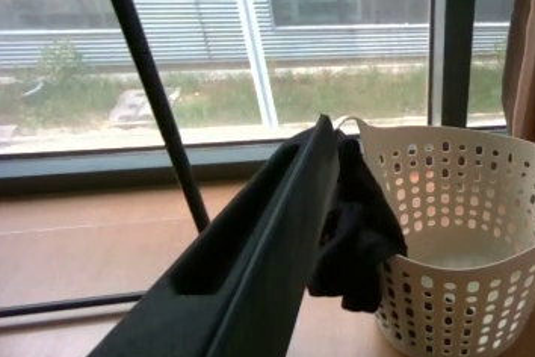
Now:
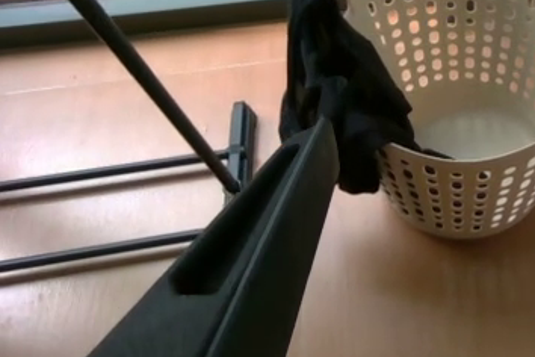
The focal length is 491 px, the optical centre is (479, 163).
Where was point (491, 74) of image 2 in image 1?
[478, 221]
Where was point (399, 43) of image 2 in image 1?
[401, 190]
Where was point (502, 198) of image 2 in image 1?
[488, 316]
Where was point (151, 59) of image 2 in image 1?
[175, 207]
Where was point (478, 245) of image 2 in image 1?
out of view
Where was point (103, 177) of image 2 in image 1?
[111, 308]
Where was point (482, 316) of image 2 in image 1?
out of view
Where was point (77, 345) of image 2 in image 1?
out of view
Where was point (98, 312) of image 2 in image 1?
out of view
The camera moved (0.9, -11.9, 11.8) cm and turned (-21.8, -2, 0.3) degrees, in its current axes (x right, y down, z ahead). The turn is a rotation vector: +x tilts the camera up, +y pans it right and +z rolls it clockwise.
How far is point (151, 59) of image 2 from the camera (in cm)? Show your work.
Same point in image 1: (175, 207)
Lens distortion: too large to triangulate
Depth by eye: about 106.1 cm
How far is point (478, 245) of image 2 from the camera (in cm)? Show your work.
Same point in image 1: out of view, so can't triangulate
Depth by eye: about 90.0 cm
